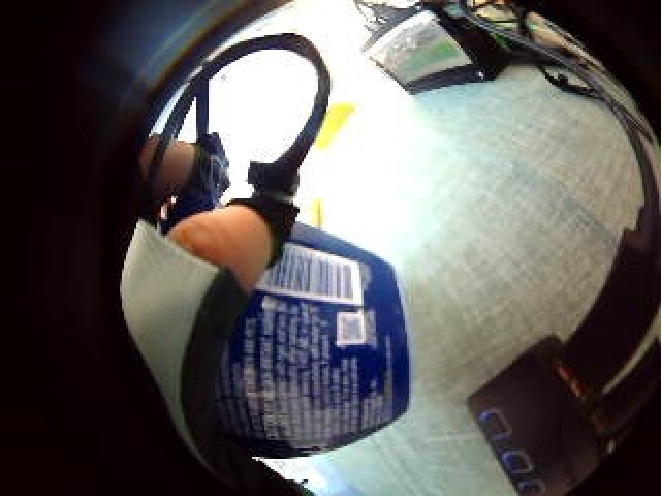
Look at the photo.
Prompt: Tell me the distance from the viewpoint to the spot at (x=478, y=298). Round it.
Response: about 3 in

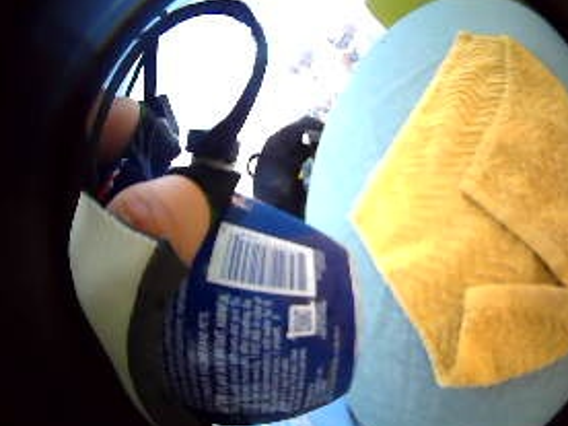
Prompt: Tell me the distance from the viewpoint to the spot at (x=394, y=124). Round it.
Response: about 6 in

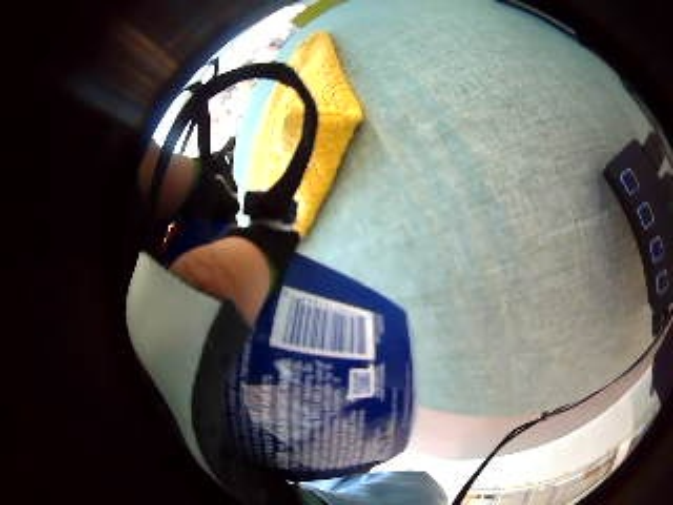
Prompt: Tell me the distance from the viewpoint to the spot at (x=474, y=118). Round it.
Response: about 3 in

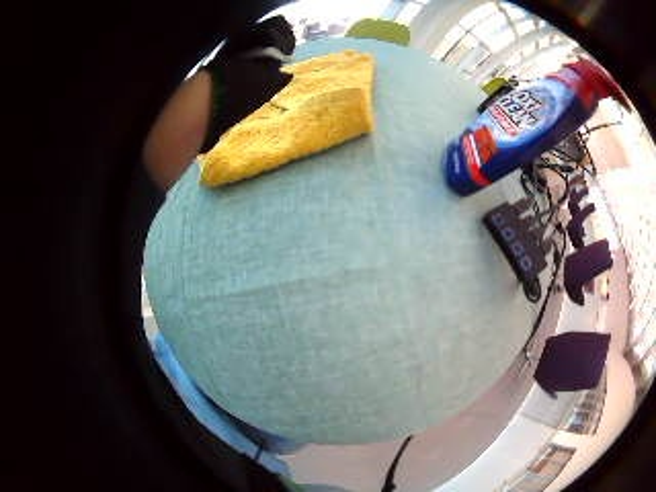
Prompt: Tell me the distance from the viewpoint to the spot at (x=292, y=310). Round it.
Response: about 4 in

